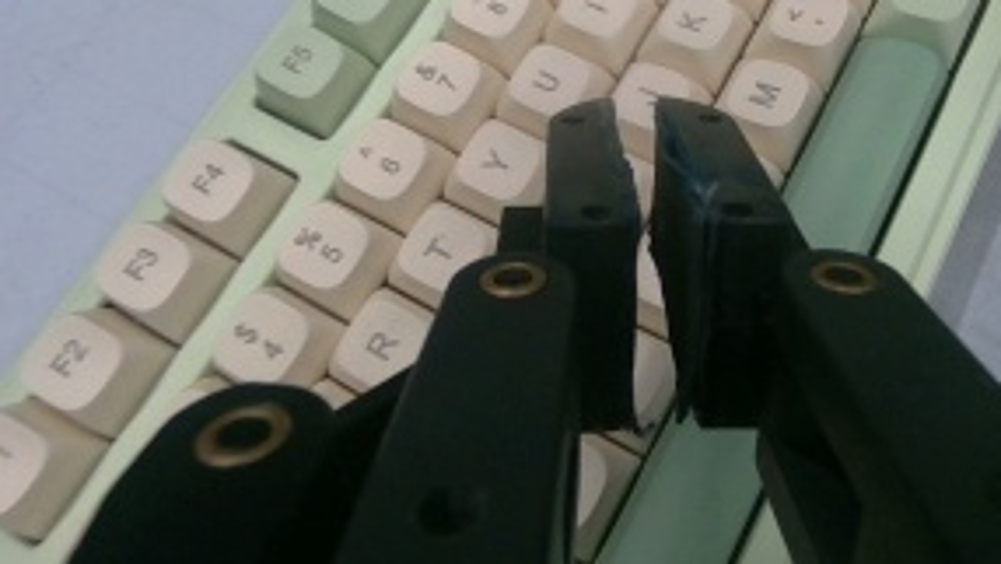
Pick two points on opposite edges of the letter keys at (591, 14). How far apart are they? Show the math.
Actual span ≈ 1.7 cm
Opposite edges: (564, 1), (639, 38)
Span in pixels = √((639 − 564)² + (38 − 1)²) = 84 px
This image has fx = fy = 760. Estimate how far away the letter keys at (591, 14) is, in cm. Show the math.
Distance from the camera = focal length × actual span ÷ span in pixels = 760 × 1.7 ÷ 84 = 15.4 cm
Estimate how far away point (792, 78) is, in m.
0.14
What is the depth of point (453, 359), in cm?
6.7
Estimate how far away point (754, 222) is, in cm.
8.3
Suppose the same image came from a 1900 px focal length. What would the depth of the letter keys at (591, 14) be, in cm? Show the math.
Distance from the camera = focal length × actual span ÷ span in pixels = 1900 × 1.7 ÷ 84 = 38.5 cm
